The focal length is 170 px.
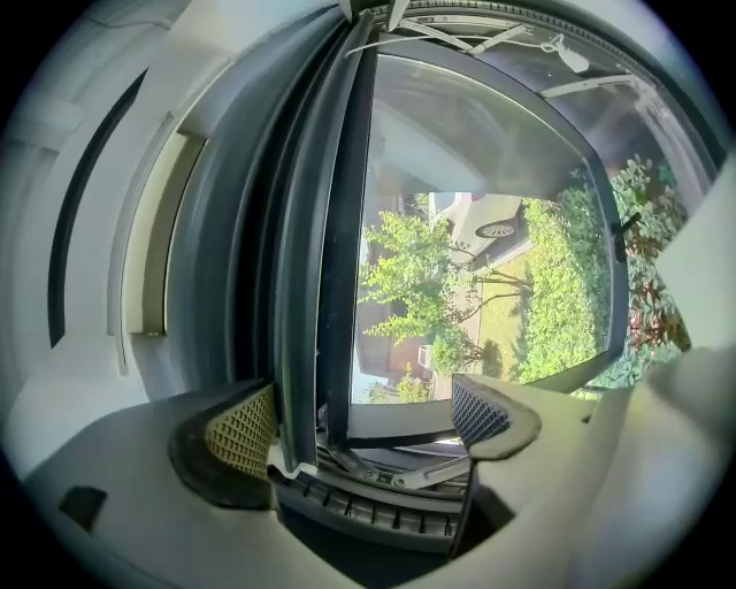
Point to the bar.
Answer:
(305, 288)

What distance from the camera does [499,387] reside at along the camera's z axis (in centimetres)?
5.5

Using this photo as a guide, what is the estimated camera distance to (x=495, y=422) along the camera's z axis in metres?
0.04

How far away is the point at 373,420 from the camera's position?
0.407ft
